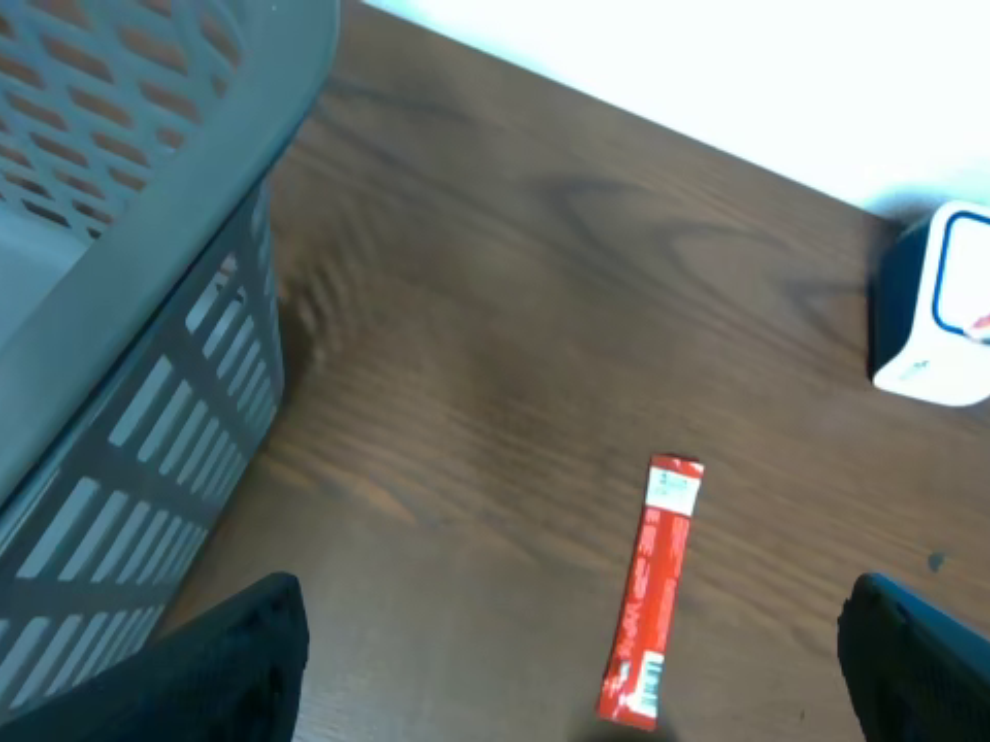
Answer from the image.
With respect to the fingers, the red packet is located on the right.
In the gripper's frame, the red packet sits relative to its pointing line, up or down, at 10.2 inches down.
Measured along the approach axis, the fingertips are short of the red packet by 7.4 inches.
